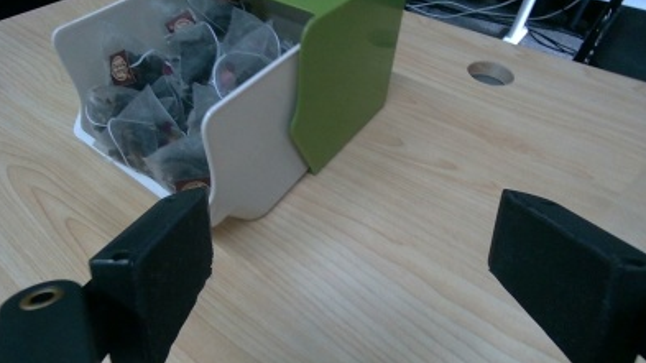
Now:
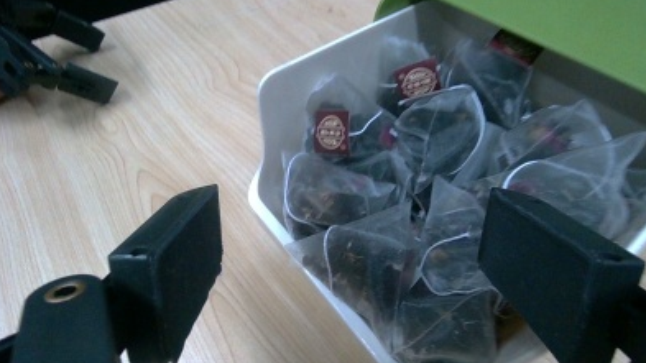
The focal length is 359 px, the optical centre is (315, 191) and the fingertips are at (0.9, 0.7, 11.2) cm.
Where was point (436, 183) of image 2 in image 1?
[195, 87]
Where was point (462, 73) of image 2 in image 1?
[198, 15]
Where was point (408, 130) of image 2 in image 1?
[172, 57]
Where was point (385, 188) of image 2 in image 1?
[167, 101]
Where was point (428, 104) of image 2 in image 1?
[179, 37]
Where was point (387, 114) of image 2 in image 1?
[162, 53]
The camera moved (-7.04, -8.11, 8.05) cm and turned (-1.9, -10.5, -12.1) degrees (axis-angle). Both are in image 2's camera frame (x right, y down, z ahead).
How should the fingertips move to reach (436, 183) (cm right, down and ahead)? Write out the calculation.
Match in image 1: (195, 87)
Lens distortion: small
With the camera's turn undone = (195, 87) rotated by (1.9, 10.5, 12.1) degrees = (288, 63)
Parallax in x = 288 - 436 = -148 px
Pixels from centre = 288 - 315 = -27 px
Depth = (focal length × move right - pixels from centre × move ahead) / parallax = (359 × (-7.04) - (-27) × 8.05) / (-148) = (-2527.36 - (-217.35)) / (-148) = -2310.01 / (-148) = 15.6 cm
Right of the camera = (x - centre x) × depth / focal length = (436 - 315) × 15.6 / 359 = 5.3 cm
Down from the camera = (y - centre y) × depth / focal length = (183 - 191) × 15.6 / 359 = -0.3 cm
Offset = (right, down, depth) - fingertips = (5.3, -0.3, 15.6) - (0.9, 0.7, 11.2) = (4.4, -1.0, 4.4) cm
Would the fingertips close on that exact spot? no
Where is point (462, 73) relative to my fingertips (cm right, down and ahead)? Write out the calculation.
Match in image 1: (198, 15)
Lens distortion: small
With the camera's turn undone = (198, 15) rotated by (1.9, 10.5, 12.1) degrees = (305, -8)
Parallax in x = 305 - 462 = -157 px
Pixels from centre = 305 - 315 = -10 px
Depth = (focal length × move right - pixels from centre × move ahead) / parallax = (359 × (-7.04) - (-10) × 8.05) / (-157) = (-2527.36 - (-80.5)) / (-157) = -2446.86 / (-157) = 15.6 cm
Right of the camera = (x - centre x) × depth / focal length = (462 - 315) × 15.6 / 359 = 6.4 cm
Down from the camera = (y - centre y) × depth / focal length = (73 - 191) × 15.6 / 359 = -5.1 cm
Offset = (right, down, depth) - fingertips = (6.4, -5.1, 15.6) - (0.9, 0.7, 11.2) = (5.5, -5.8, 4.4) cm
Would the fingertips close on that exact spot? no
